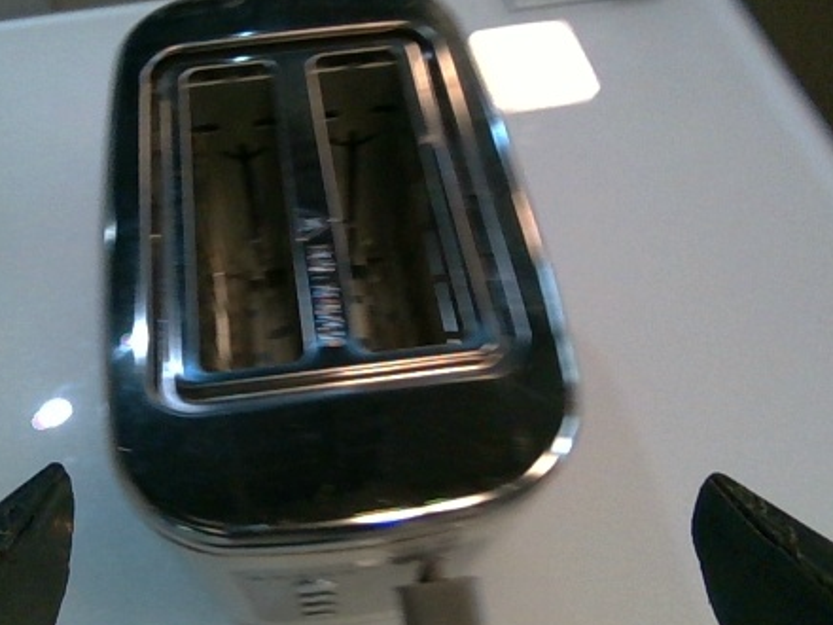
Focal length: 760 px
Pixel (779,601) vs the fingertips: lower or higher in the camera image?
lower
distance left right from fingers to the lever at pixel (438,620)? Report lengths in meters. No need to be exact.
right: 0.03
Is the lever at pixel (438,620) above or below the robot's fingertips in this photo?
below
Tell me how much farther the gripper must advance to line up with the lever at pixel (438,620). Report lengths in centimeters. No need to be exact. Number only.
9
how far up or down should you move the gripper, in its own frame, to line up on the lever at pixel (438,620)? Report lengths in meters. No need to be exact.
down: 0.14
